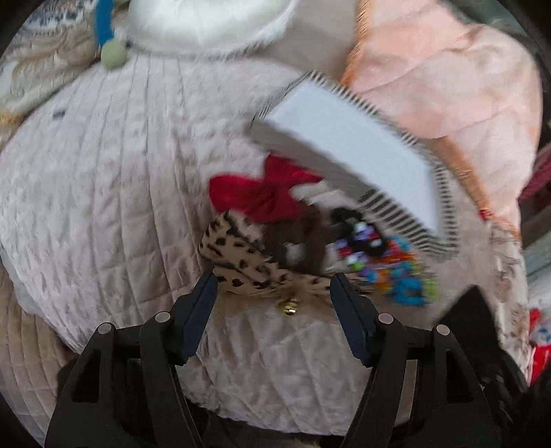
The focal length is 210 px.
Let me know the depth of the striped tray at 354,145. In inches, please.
11.4 in
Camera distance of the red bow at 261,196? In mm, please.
168 mm
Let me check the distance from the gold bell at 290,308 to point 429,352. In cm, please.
11.5 cm
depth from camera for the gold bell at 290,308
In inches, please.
6.2 in
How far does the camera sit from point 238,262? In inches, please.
5.3 in
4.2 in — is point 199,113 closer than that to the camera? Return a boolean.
False
